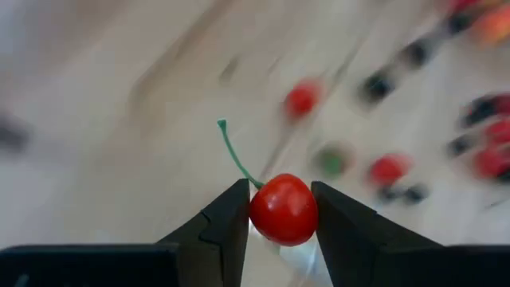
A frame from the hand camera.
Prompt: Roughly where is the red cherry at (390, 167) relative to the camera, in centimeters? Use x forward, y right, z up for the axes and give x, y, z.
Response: [21.0, 10.9, -1.8]

